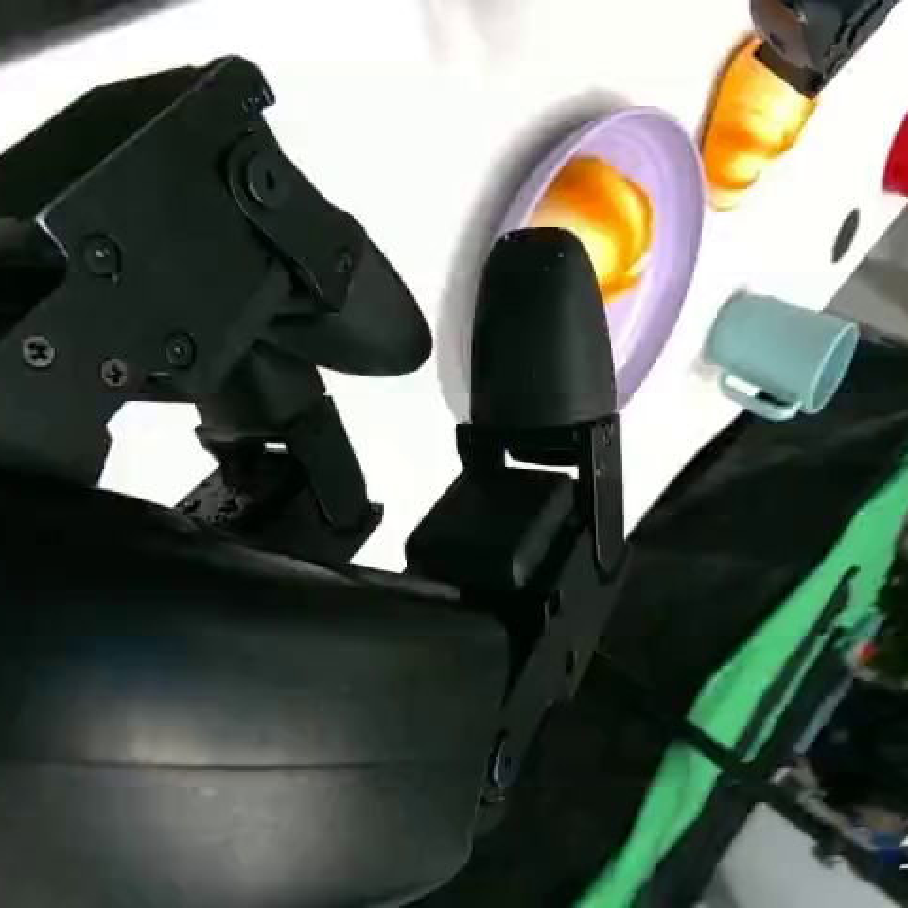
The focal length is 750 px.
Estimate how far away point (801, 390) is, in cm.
56.3
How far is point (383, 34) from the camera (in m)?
0.257
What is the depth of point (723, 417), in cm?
71.0
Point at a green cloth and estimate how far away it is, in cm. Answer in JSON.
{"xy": [723, 708], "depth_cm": 88.3}
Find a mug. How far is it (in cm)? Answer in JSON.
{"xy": [791, 350], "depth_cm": 56.2}
